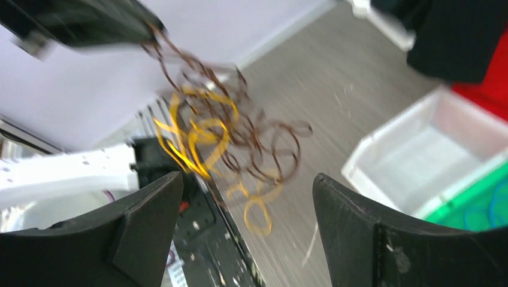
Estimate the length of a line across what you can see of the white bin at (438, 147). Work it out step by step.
Real size ≈ 12.6 cm
Edges: (400, 113), (456, 194)
Apparent size = √((456 - 400)² + (194 - 113)²) = 98 px
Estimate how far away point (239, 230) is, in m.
0.447
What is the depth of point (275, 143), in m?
0.511
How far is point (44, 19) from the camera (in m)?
0.164
